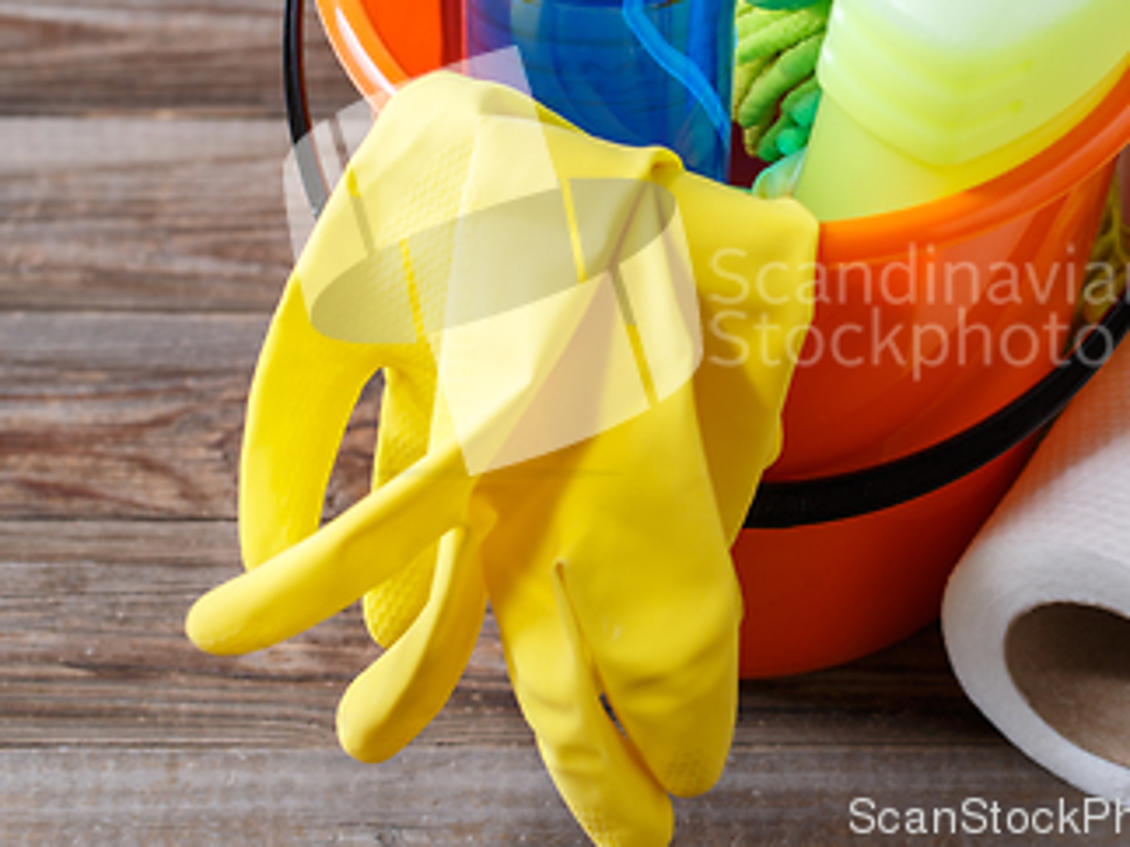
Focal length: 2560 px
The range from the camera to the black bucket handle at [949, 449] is 68.1 cm.
